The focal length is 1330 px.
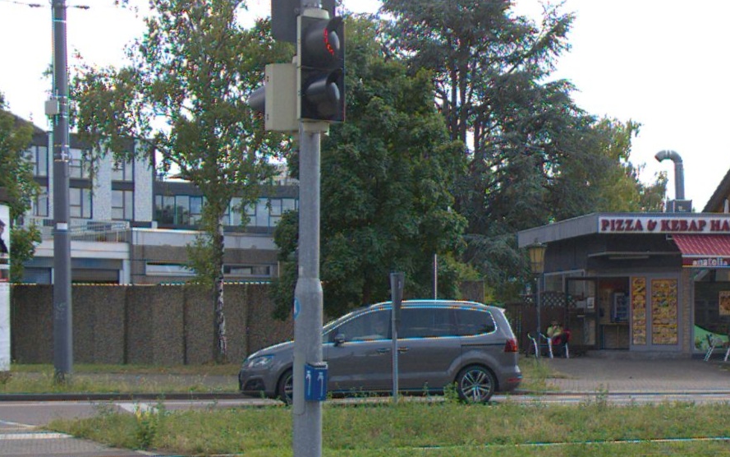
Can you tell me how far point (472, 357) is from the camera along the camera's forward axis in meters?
22.2

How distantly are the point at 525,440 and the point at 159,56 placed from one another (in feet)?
79.8

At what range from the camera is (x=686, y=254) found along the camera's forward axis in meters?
35.1

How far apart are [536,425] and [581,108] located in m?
48.5

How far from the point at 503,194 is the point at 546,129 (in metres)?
4.93

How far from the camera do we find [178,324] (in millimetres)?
40541

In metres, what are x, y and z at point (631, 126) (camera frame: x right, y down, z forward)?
(15.39, -5.68, 76.05)

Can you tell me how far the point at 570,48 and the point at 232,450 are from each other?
54921 mm

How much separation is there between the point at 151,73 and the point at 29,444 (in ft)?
74.4

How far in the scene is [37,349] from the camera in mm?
42641

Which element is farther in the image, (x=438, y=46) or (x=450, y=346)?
(x=438, y=46)

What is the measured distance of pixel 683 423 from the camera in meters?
16.2

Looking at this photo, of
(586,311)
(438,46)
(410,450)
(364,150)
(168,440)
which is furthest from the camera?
(438,46)

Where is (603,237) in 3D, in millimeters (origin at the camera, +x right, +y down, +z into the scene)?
(6835, 234, 37662)

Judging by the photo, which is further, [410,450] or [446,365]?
[446,365]

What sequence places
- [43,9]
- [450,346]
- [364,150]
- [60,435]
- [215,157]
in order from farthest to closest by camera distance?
[215,157]
[364,150]
[43,9]
[450,346]
[60,435]

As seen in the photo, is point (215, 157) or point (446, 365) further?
point (215, 157)

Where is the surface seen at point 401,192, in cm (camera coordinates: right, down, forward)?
(89, -83, 3273)

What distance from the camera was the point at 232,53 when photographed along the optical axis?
123 feet

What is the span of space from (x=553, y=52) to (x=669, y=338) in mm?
30963

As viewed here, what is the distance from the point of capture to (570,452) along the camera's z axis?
12.9 m

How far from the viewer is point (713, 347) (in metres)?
36.9

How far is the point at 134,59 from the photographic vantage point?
121 feet
